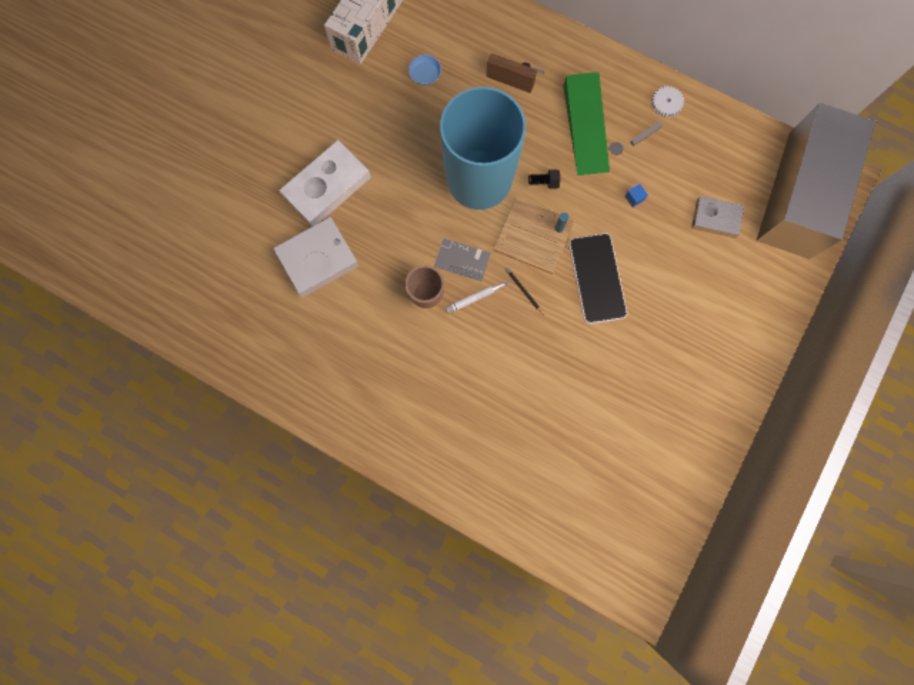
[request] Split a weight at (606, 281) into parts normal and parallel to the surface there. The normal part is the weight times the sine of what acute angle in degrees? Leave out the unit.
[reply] 90
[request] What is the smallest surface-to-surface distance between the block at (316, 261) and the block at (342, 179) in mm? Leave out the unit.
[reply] 8
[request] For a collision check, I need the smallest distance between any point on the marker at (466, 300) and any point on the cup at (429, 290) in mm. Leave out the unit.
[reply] 13
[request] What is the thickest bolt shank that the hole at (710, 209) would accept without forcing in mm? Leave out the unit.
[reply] 26
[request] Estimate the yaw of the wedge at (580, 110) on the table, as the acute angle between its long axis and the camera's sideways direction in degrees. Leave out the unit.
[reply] 83
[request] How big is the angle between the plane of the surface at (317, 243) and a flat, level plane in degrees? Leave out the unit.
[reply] 0
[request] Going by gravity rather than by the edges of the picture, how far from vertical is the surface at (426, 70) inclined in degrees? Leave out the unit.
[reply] 89
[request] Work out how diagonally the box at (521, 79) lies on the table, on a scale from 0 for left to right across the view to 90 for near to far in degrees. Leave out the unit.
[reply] 23
